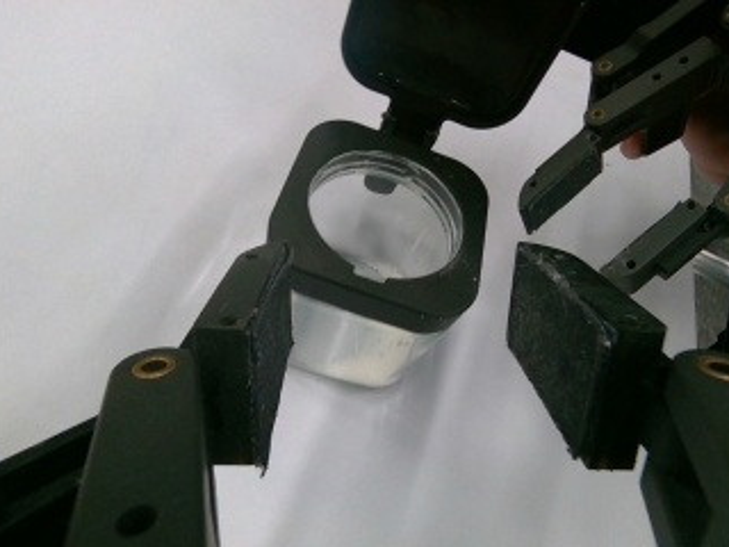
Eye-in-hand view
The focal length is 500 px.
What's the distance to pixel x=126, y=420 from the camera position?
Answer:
6.1 centimeters
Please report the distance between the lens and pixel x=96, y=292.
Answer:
21.6 centimeters
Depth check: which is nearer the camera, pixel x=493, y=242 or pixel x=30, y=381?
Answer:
Pixel x=30, y=381
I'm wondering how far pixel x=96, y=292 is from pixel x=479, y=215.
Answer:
16.7 centimeters
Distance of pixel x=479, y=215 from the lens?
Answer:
18.3 centimeters
